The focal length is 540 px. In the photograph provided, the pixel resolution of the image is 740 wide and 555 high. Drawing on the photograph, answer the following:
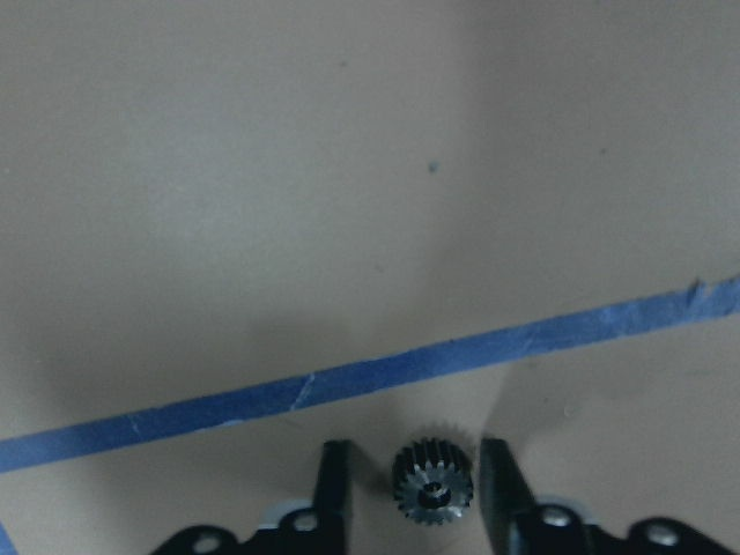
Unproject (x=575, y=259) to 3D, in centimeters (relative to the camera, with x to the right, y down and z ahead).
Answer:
(5.2, -0.5, 13.8)

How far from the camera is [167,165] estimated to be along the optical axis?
0.128 meters

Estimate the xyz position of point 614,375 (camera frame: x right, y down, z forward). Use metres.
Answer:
(0.067, 0.027, 0.149)

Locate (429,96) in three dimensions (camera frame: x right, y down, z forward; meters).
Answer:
(0.013, -0.043, 0.125)

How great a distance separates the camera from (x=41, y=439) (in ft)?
0.494

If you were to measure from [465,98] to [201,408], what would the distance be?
0.107m

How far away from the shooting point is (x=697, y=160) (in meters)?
0.131

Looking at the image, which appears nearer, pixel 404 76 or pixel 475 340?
pixel 404 76

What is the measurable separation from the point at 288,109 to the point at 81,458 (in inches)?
4.50

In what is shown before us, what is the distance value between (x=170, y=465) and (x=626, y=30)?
0.163 metres

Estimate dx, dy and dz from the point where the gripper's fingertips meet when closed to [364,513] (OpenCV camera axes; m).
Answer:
(-0.015, 0.013, 0.001)

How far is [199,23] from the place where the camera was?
0.391ft

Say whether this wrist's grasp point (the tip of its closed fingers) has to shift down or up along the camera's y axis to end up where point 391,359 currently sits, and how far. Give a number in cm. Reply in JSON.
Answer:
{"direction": "up", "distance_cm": 3.6}

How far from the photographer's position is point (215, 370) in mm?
146

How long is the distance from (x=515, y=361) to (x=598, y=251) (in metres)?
0.036

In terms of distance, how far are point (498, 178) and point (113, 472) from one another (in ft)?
0.442

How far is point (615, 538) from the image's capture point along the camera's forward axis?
11.3 cm

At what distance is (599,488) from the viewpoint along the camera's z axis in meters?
0.161

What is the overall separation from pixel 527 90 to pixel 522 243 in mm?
37

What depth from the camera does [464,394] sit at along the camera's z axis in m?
0.150

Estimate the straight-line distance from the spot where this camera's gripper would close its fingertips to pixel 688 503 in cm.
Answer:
8.5

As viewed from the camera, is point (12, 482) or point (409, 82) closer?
point (409, 82)

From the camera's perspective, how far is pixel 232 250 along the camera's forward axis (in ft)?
0.444

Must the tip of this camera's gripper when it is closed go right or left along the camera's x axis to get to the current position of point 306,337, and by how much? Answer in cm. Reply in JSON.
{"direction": "left", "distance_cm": 3.0}
